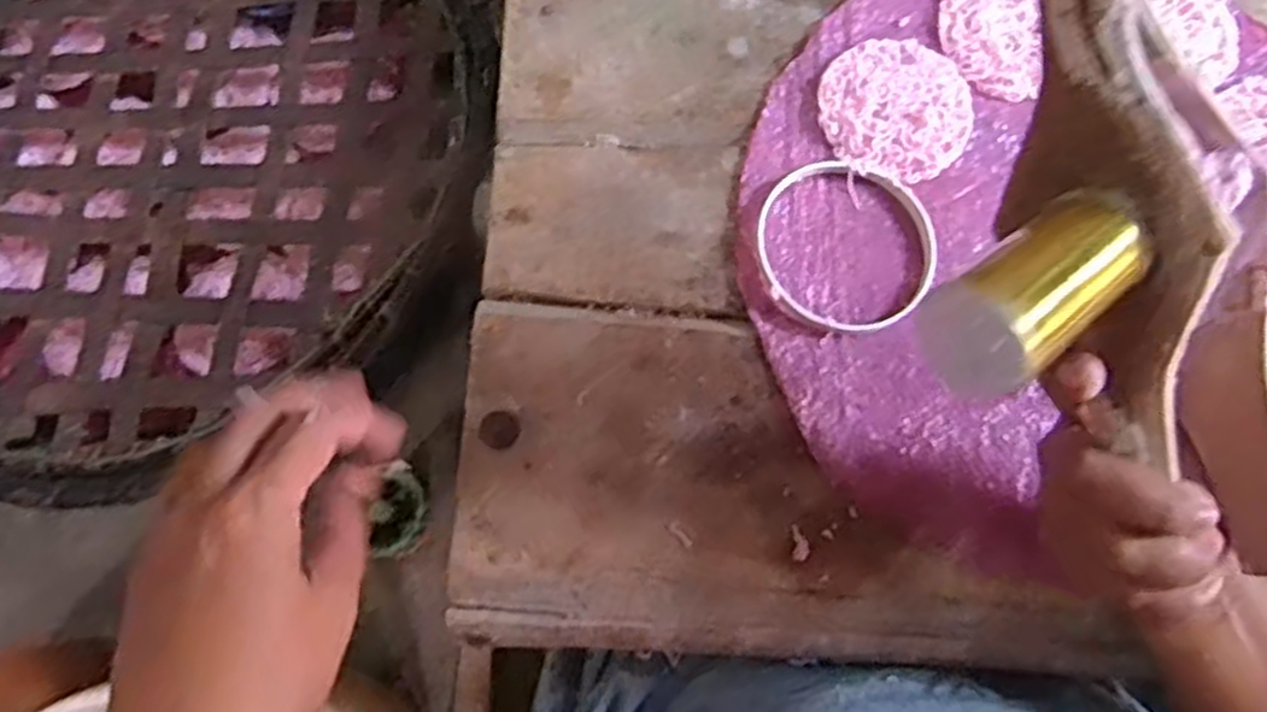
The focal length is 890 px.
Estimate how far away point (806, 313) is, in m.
0.438
